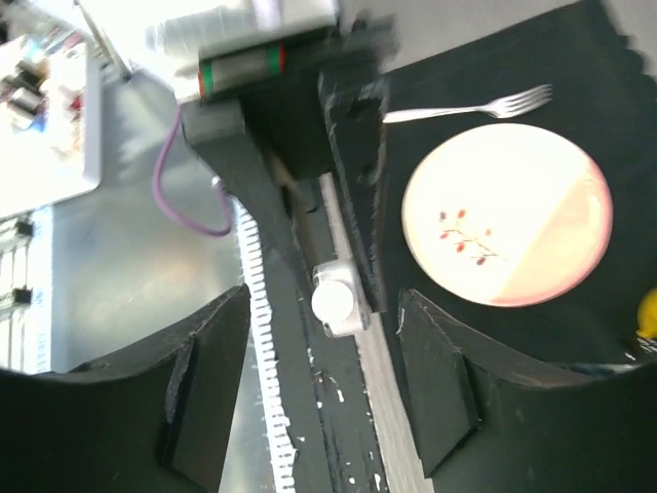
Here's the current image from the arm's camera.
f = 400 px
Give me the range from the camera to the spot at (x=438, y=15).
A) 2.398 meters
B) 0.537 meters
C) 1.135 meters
B)

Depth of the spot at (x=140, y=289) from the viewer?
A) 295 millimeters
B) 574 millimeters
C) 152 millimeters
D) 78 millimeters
B)

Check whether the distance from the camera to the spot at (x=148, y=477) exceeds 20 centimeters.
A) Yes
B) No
B)

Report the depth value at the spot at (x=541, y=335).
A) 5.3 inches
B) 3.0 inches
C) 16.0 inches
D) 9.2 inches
C)

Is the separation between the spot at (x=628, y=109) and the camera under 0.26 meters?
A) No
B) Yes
A)

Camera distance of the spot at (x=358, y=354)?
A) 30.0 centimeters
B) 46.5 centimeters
B)

